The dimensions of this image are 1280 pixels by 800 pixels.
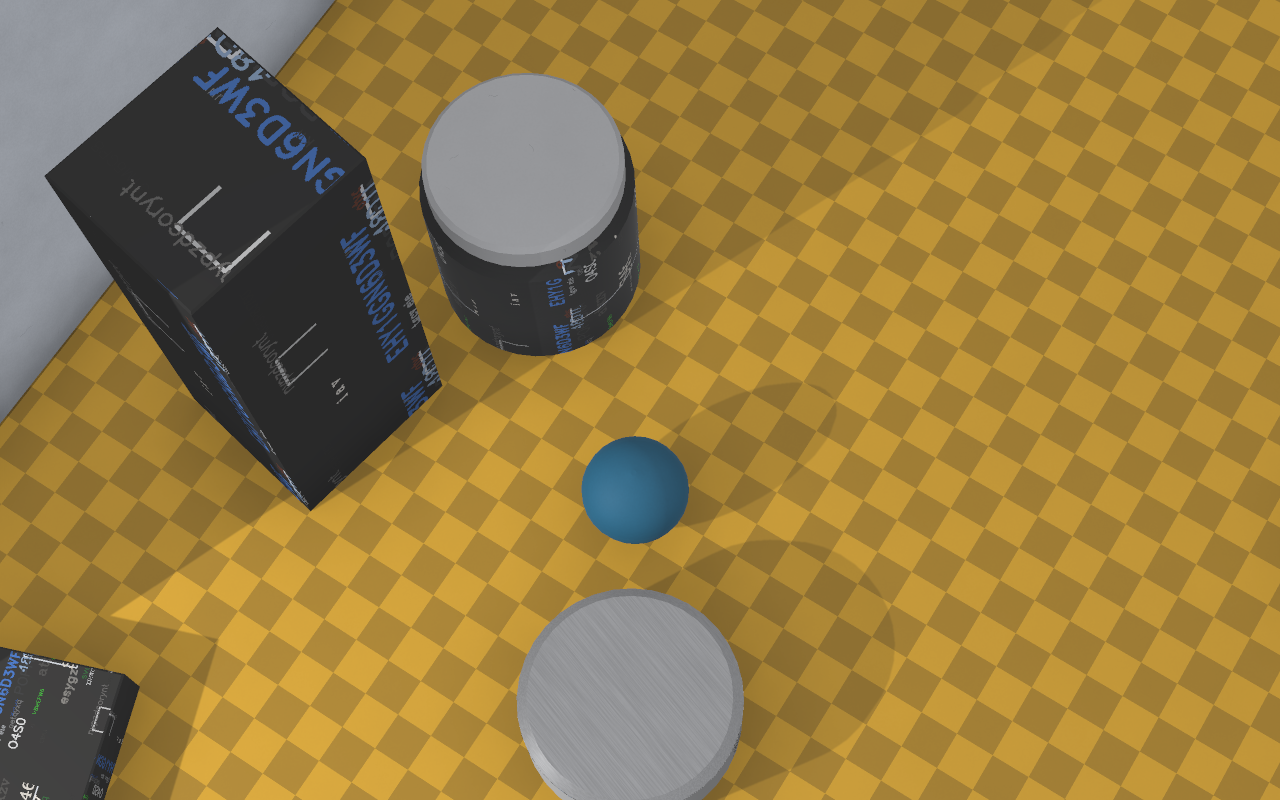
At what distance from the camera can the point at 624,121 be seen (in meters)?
0.861

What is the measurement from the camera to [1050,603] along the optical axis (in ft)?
2.558

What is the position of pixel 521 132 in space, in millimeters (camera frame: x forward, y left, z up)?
(748, 45, 101)

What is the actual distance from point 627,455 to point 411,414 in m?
0.104

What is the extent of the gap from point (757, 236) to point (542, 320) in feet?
0.368

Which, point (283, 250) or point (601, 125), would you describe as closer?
point (283, 250)

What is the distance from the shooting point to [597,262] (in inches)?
29.72

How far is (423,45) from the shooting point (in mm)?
877

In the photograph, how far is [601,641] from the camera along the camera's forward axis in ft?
2.439

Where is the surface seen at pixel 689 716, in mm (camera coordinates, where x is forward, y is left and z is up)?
(732, -18, -117)

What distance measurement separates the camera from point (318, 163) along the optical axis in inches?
24.79

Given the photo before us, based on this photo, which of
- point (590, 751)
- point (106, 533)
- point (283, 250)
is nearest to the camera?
point (283, 250)

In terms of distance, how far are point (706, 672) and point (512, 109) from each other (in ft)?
0.737

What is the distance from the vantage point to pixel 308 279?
658 mm

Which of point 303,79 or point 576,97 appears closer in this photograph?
point 576,97

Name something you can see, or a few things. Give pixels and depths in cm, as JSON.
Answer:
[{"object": "can", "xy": [630, 699], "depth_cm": 73.5}, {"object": "ball", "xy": [635, 490], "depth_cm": 75.8}]

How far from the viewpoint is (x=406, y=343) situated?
2.490 ft

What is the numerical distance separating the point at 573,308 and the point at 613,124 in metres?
0.076
